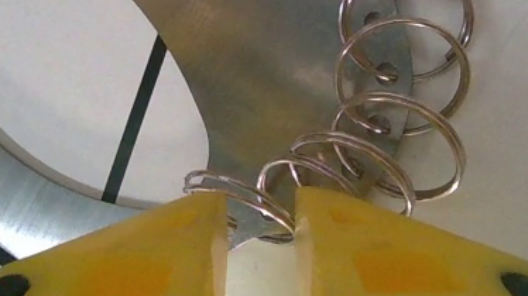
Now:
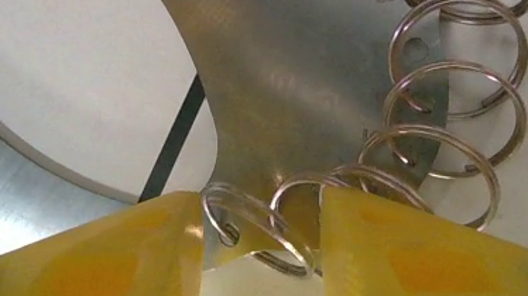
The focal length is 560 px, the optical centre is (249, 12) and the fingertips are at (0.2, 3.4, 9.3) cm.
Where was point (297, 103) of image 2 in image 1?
[274, 90]
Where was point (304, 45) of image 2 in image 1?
[274, 35]
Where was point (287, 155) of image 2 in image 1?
[270, 140]
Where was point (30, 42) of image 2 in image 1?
[39, 74]
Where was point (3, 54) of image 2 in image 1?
[19, 88]
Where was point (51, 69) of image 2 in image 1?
[59, 95]
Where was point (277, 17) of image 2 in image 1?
[248, 13]
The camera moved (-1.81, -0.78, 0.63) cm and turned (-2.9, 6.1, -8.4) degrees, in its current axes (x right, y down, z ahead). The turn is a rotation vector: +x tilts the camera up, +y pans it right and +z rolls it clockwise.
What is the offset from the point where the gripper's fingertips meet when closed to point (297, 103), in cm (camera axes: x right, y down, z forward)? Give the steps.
In image 1: (274, 90)
Lens distortion: small
Without the rotation = (274, 90) rotated by (2.9, -6.1, 8.4) degrees = (205, 60)
Shift in x = 205 − 297 = -92 px
Pixels from centre = 205 − 249 = -44 px
Depth = (focal length × move right − pixels from centre × move ahead) ÷ shift = (560 × (-1.81) − (-44) × 0.63) ÷ (-92) = (-1013.6 − (-27.72)) ÷ (-92) = -985.88 ÷ (-92) = 10.7 cm
Right of the camera = (x − centre x) × depth ÷ focal length = (297 − 249) × 10.7 ÷ 560 = 0.9 cm
Down from the camera = (y − centre y) × depth ÷ focal length = (103 − 12) × 10.7 ÷ 560 = 1.7 cm
From the fingertips = (right, down, depth) − fingertips = (0.9, 1.7, 10.7) − (0.2, 3.4, 9.3) = (0.7, -1.7, 1.4) cm
Between the fingers? no
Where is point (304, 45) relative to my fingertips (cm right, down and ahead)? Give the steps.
In image 1: (274, 35)
Lens distortion: small
Without the rotation = (274, 35) rotated by (2.9, -6.1, 8.4) degrees = (213, 6)
Shift in x = 213 − 304 = -91 px
Pixels from centre = 213 − 249 = -36 px
Depth = (focal length × move right − pixels from centre × move ahead) ÷ shift = (560 × (-1.81) − (-36) × 0.63) ÷ (-91) = (-1013.6 − (-22.68)) ÷ (-91) = -990.92 ÷ (-91) = 10.9 cm
Right of the camera = (x − centre x) × depth ÷ focal length = (304 − 249) × 10.9 ÷ 560 = 1.1 cm
Down from the camera = (y − centre y) × depth ÷ focal length = (45 − 12) × 10.9 ÷ 560 = 0.6 cm
From the fingertips = (right, down, depth) − fingertips = (1.1, 0.6, 10.9) − (0.2, 3.4, 9.3) = (0.9, -2.8, 1.6) cm
Between the fingers? no
